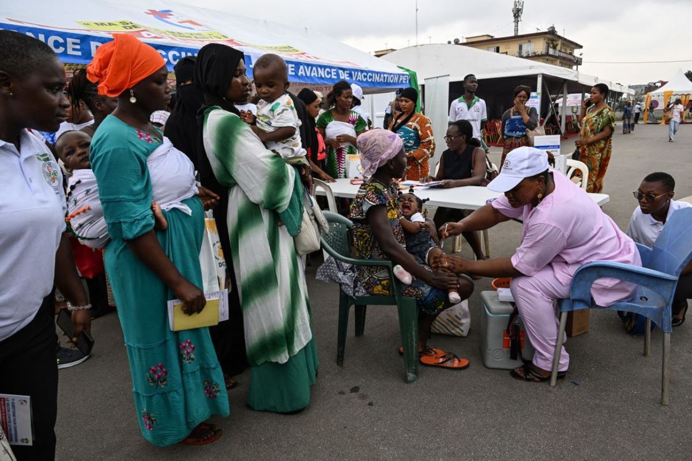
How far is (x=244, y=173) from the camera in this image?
6.92 feet

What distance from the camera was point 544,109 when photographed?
25.0m

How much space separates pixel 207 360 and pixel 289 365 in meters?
0.46

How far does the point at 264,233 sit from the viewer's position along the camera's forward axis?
2229 mm

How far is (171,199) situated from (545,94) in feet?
80.3

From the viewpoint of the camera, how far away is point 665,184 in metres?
3.06

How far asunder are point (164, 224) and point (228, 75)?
2.60ft

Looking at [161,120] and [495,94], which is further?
[495,94]

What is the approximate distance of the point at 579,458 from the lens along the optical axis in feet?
6.89

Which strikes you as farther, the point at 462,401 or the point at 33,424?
the point at 462,401

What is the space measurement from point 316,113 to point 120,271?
3.68 m

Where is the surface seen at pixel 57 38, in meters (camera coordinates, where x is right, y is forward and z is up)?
(-2.60, 4.06, 1.74)

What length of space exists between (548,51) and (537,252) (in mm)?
59484

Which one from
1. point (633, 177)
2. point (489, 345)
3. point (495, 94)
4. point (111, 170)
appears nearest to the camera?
point (111, 170)

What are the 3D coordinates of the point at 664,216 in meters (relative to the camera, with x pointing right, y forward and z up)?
(2.22, 3.14, 0.10)

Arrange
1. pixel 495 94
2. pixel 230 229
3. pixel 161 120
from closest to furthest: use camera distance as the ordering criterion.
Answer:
pixel 230 229, pixel 161 120, pixel 495 94

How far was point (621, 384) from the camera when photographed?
2666 mm

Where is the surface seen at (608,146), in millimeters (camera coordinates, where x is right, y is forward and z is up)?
(3635, 6230, 1161)

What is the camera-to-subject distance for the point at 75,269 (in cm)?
169

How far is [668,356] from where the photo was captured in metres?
2.39

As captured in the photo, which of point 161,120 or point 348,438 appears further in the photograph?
point 161,120

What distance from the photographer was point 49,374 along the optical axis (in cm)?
145

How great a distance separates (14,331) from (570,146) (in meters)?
20.1
